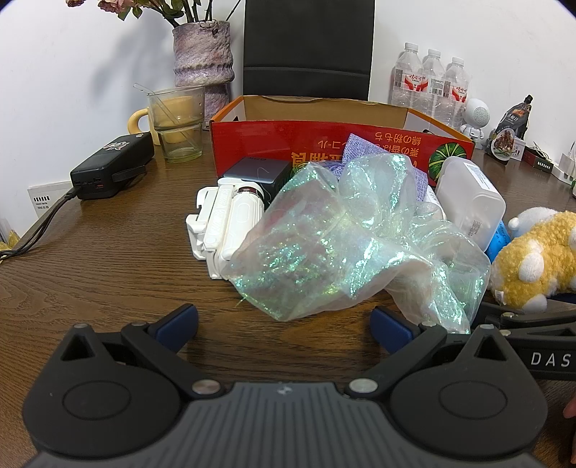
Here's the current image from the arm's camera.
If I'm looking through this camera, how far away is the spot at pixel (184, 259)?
Approx. 18.9 centimeters
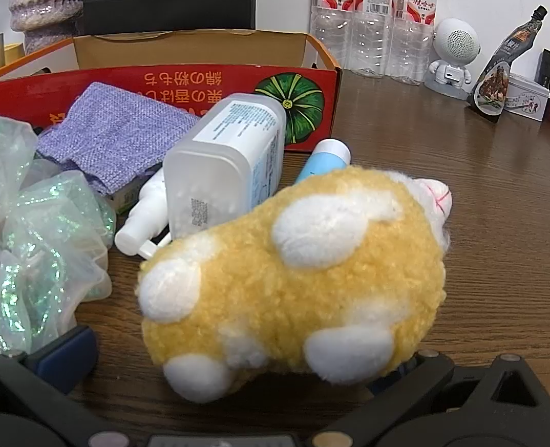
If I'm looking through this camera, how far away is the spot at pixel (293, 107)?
Approx. 27.3 centimeters
